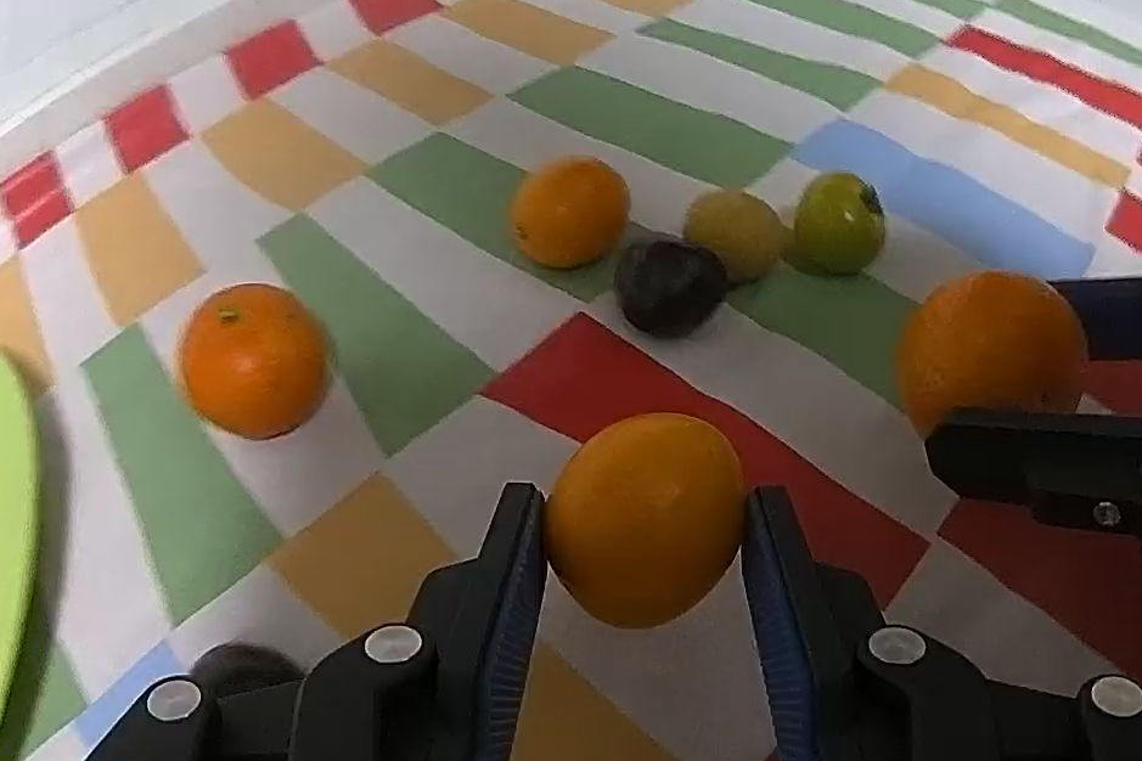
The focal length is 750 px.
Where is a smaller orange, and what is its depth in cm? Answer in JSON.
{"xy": [645, 519], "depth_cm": 10.8}
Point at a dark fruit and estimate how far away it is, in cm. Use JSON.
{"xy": [240, 670], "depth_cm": 11.4}
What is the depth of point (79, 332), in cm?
20.8
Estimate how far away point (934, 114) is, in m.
0.277
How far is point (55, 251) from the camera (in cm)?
24.2
